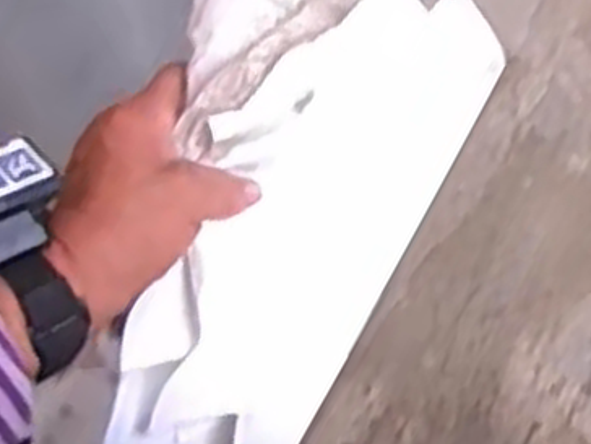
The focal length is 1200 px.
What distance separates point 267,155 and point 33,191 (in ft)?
0.35

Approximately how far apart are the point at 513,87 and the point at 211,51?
90.3 cm

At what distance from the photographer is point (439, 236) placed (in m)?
1.34

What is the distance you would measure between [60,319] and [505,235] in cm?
92.3

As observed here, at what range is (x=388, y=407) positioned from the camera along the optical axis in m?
1.31

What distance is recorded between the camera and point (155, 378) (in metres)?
0.56

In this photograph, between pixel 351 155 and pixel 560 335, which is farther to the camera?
pixel 560 335

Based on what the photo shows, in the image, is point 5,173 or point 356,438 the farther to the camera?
point 356,438

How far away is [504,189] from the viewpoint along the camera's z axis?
135.1 cm

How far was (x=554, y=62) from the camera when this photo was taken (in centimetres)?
138.3

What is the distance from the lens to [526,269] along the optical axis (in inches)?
52.87

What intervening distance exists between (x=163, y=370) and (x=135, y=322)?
1.53 inches

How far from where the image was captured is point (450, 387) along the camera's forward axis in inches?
51.66

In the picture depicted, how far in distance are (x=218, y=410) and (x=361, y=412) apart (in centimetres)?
71.8

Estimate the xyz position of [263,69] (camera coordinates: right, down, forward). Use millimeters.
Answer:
(-14, -66, 517)

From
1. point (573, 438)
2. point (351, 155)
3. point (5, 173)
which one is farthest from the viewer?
point (573, 438)

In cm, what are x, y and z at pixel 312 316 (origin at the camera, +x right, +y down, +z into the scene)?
(0.9, 4.7, 59.7)

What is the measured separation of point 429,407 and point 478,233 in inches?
7.91

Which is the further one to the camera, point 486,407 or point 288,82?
point 486,407

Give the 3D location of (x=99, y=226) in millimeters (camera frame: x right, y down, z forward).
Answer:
(-80, 2, 497)

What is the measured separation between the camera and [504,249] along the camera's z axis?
134.4 cm

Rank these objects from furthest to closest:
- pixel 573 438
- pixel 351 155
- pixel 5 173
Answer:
pixel 573 438 → pixel 351 155 → pixel 5 173

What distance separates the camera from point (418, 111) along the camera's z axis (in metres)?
0.56
